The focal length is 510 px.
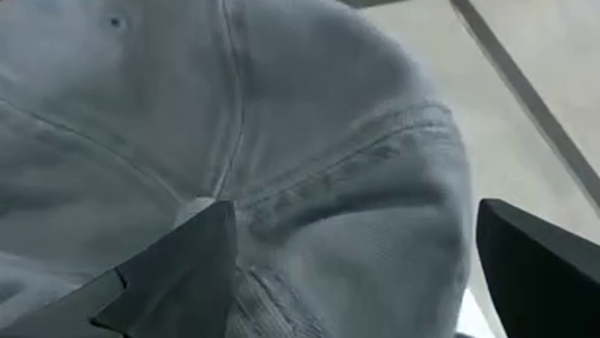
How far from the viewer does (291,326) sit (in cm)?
9.9

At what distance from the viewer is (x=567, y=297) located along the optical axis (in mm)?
74

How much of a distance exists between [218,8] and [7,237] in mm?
82

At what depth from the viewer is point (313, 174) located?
0.410 ft

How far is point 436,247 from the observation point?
0.11 m

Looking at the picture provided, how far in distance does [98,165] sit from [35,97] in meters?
0.03

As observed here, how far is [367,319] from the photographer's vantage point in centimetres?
10.3

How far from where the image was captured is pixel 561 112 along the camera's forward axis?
1647 millimetres

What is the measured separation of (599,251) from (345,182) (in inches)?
2.22

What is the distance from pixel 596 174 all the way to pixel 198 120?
1.71 m

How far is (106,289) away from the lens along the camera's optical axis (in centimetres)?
7.0

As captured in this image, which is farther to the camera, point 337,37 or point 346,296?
point 337,37

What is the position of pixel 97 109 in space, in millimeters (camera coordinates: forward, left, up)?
(145, 57, 17)

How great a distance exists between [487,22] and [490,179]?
2.088 feet

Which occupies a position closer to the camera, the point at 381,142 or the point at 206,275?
the point at 206,275

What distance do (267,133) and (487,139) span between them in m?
1.53

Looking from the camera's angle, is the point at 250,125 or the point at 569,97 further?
the point at 569,97

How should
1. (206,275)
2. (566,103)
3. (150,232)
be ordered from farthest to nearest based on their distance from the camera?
(566,103), (150,232), (206,275)

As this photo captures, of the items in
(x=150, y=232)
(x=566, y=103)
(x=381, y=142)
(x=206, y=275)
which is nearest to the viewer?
(x=206, y=275)

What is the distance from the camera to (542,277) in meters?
0.08

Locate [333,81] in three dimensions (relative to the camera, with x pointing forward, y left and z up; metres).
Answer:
(0.129, -0.009, 0.022)

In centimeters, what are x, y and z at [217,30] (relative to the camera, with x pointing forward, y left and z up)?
(13.9, 2.2, 3.8)

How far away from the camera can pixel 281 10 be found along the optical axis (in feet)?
0.44
